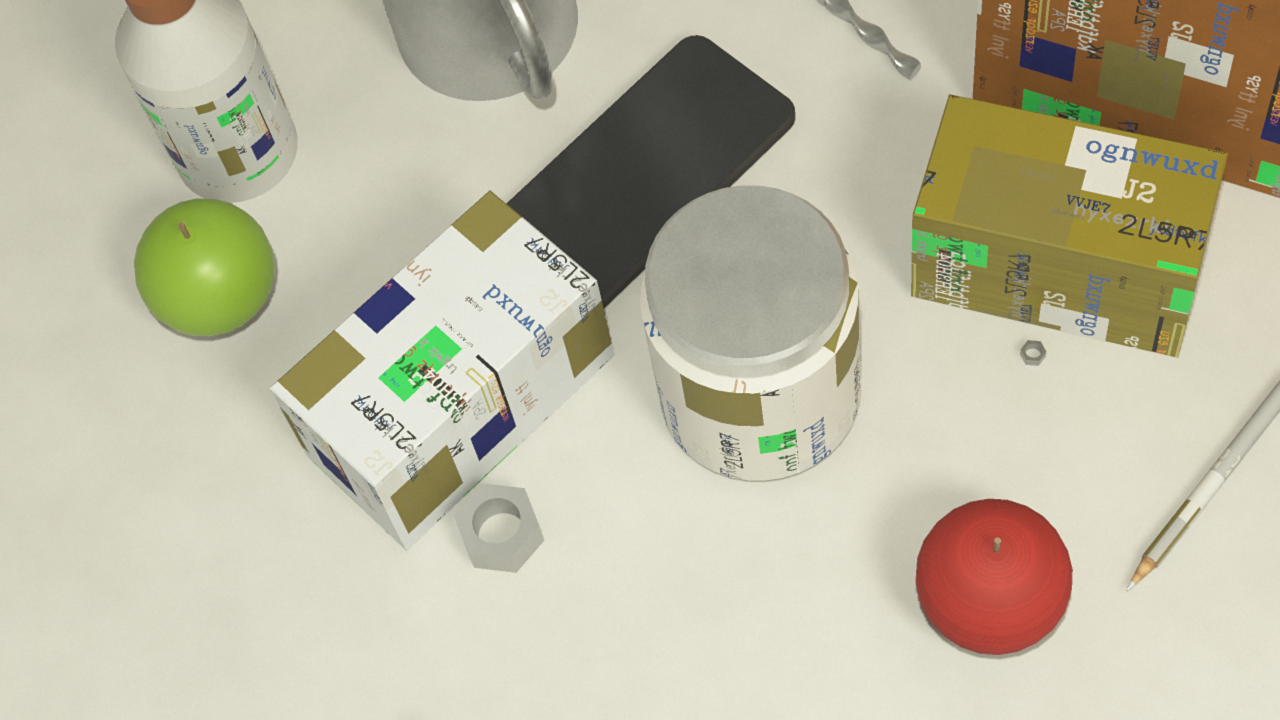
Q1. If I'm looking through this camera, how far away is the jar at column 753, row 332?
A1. Approx. 35.4 inches.

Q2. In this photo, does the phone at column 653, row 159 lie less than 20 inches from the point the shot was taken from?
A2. Nope.

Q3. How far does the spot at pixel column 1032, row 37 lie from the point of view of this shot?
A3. Approx. 39.4 inches.

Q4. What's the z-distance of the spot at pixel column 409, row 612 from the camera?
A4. Approx. 38.7 inches.

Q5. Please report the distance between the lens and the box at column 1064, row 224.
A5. Approx. 37.5 inches.

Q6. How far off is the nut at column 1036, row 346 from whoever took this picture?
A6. Approx. 39.6 inches.

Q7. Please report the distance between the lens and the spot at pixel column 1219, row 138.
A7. Approx. 39.7 inches.

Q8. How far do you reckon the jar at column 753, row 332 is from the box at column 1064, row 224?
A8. Approx. 5.8 inches.

